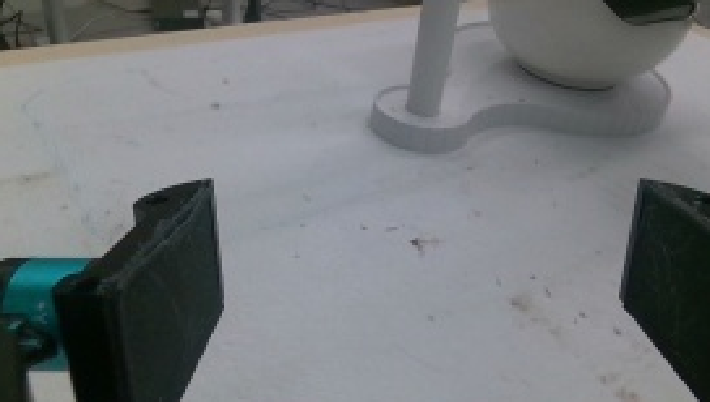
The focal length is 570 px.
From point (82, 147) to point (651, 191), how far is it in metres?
0.27

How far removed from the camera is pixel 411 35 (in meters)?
0.47

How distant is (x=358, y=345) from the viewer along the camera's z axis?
0.20 meters

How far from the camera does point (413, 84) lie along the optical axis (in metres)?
0.32

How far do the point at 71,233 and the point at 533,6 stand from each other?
286 mm

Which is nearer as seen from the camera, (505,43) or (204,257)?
(204,257)

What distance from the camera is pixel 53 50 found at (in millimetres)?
375

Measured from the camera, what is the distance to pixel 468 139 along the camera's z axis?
33.4cm

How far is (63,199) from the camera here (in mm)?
252

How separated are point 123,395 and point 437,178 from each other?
9.44 inches

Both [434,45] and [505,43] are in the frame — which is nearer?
[434,45]

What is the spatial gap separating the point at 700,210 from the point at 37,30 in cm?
209.9

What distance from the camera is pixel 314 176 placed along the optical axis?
0.941ft

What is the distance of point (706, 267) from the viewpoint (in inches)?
3.25

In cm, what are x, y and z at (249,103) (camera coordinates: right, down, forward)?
(-6.3, -5.9, 34.3)

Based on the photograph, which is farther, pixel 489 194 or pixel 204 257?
pixel 489 194

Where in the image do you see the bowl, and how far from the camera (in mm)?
[565,24], 341 mm

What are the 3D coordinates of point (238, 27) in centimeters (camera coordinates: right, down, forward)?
(-8.9, -13.4, 44.2)
